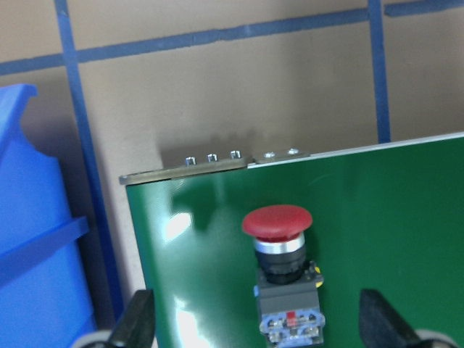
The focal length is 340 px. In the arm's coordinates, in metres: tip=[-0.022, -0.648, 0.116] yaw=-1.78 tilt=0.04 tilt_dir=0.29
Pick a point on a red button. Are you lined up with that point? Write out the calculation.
Red button: pixel (271, 224)
Spot straight below the gripper: (255, 260)
Gap right in the picture ≈ 0.009 m
Gap up in the picture ≈ 0.024 m
Picture right, in the arm's axes = (cos(yaw), sin(yaw)) = (cos(-1.78), sin(-1.78)) = (-0.208, -0.978)
Picture up, in the arm's axes = (-sin(yaw), cos(yaw)) = (0.978, -0.208)
Move = gap right × picture right + gap up × picture up = 0.009 × (-0.208, -0.978) + 0.024 × (0.978, -0.208) = (0.022, -0.014) m
New position = tip + move = (-0.022, -0.648) + (0.022, -0.014) = (0.000, -0.662) m
Length of the move = √(0.022² + (-0.014)²) = 0.026 m
Lined up (within 0.02 m)? 0.026 ≥ 0.02, so no
